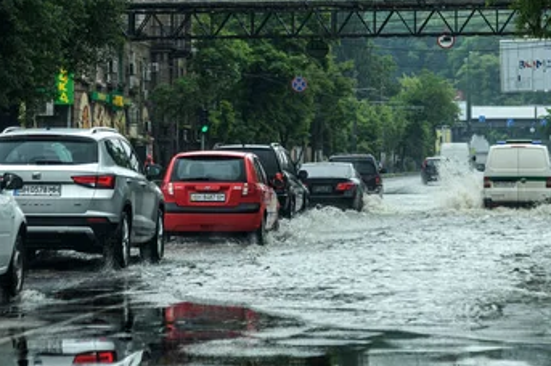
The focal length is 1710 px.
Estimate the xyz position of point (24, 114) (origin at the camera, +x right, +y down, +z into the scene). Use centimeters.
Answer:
(-769, -209, 5263)

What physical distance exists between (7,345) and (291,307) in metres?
3.85

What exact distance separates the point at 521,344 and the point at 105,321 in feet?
12.5

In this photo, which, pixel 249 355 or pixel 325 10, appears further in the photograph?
pixel 325 10

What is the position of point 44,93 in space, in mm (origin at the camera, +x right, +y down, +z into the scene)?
(-5945, -2290, 44051)

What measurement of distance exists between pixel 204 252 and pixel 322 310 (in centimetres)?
1135

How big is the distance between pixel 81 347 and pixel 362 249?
1412 centimetres

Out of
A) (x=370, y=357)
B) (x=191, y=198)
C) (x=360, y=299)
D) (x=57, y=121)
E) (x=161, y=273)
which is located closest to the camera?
(x=370, y=357)

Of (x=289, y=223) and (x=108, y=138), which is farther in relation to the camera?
(x=289, y=223)

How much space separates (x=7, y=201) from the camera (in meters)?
16.5

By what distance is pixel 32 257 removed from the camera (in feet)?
79.9

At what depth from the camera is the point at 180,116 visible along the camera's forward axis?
79198mm

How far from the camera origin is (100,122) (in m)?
75.0

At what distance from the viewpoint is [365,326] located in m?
13.3

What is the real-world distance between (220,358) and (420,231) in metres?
21.7

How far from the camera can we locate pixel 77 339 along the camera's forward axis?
40.7 feet

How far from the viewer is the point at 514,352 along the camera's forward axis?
36.7ft

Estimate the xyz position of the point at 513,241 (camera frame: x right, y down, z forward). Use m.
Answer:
(3.95, 0.97, 28.26)

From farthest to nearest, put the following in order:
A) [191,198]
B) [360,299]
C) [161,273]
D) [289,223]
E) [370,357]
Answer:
1. [289,223]
2. [191,198]
3. [161,273]
4. [360,299]
5. [370,357]

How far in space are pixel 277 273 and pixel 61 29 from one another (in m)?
21.6

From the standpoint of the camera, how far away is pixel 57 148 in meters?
21.2

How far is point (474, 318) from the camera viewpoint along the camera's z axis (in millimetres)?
13892

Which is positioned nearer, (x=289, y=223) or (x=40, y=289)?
(x=40, y=289)
